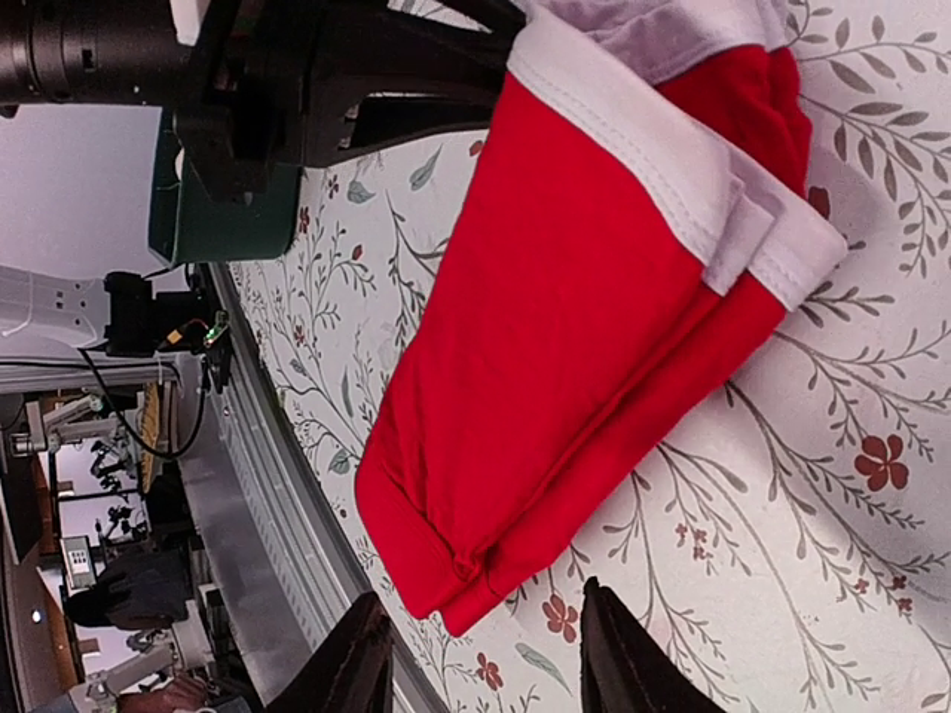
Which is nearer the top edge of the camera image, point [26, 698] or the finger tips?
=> the finger tips
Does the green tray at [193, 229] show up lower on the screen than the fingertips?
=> no
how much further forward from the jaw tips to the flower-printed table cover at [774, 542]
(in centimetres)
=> 1.6
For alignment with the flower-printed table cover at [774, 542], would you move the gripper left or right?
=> right
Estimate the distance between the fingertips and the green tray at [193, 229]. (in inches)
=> 11.2
